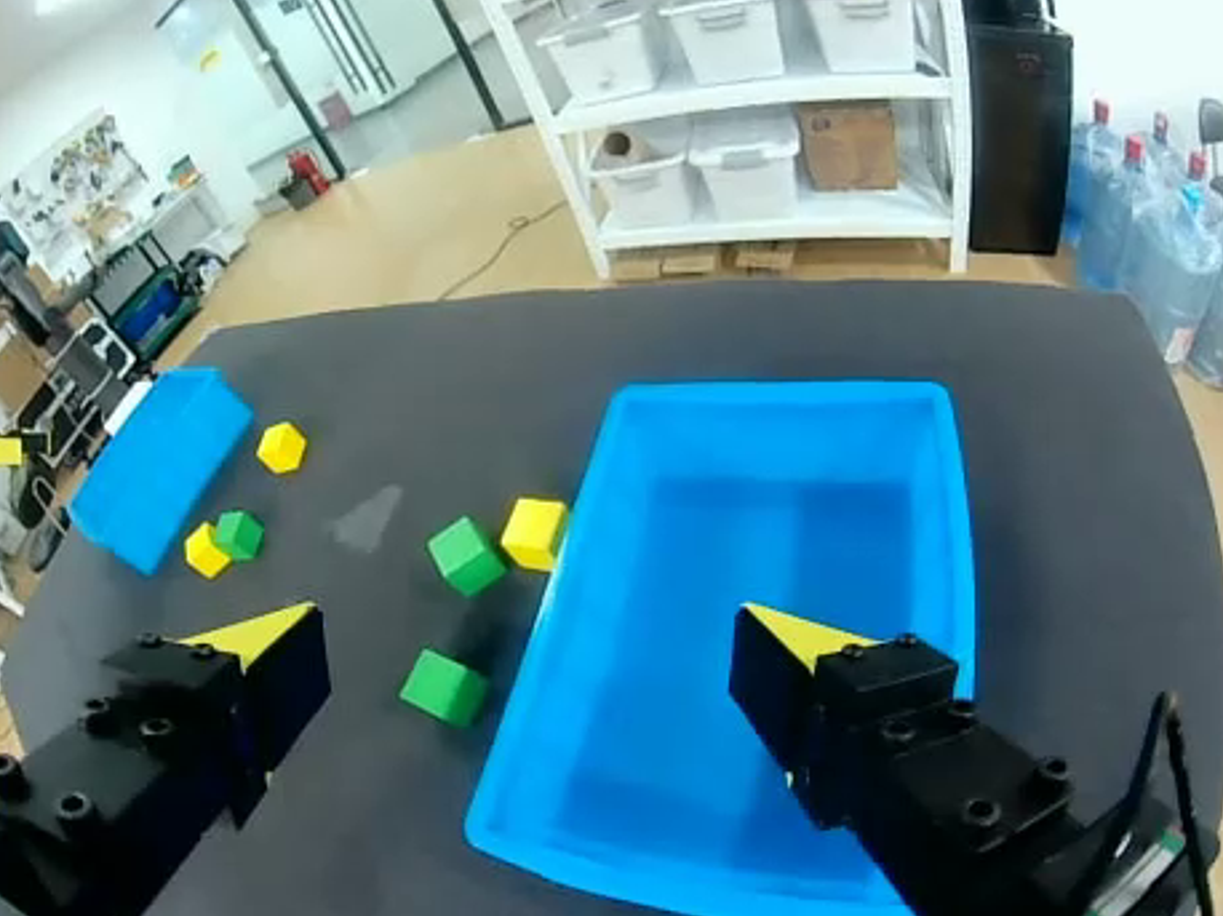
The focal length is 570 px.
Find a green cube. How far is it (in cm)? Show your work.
Location: (468, 562)
Endpoints: (445, 529), (485, 585)
Span in the image = √((485 - 445)² + (585 - 529)²) = 69 px
Actual span ≈ 4.1 cm
Depth = focal length · actual span / span in the image = 570 · 4.1 / 69 = 33.9 cm
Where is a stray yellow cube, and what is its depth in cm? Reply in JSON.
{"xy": [279, 447], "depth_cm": 46.3}
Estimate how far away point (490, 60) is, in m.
2.958
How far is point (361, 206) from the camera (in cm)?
332.6
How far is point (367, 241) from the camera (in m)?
2.818
